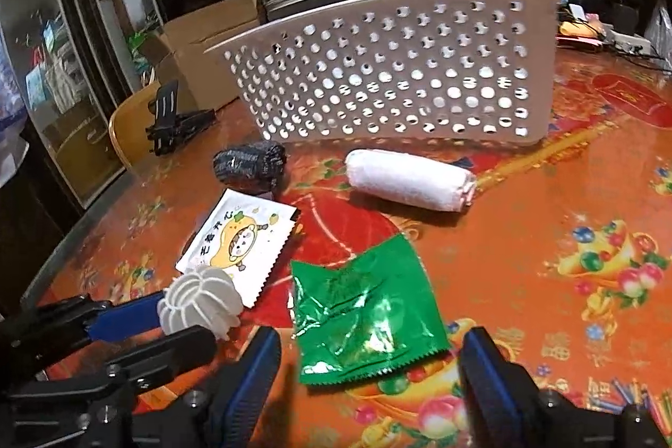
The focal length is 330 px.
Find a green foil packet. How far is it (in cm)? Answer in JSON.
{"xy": [368, 318], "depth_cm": 13.8}
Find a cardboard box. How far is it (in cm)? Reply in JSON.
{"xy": [176, 47], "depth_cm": 40.0}
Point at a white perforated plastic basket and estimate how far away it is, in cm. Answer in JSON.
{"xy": [459, 59], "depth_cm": 17.9}
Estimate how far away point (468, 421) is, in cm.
11.0
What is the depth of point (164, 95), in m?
0.405
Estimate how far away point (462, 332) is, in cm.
13.9
